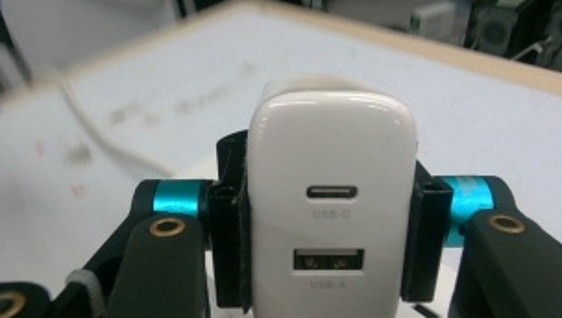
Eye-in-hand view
Prompt: How far back from the lens is the point at [148, 141]?
A) 0.694 metres B) 1.254 metres C) 0.384 metres
Response: C) 0.384 metres

Prompt: farther from camera: the point at [134, 182] than the point at [511, 172]?
A) Yes B) No
Response: A) Yes

Prompt: Work out how far the point at [134, 182] is from the point at [511, 172].
A) 0.296 metres B) 1.126 metres C) 0.577 metres
Response: A) 0.296 metres

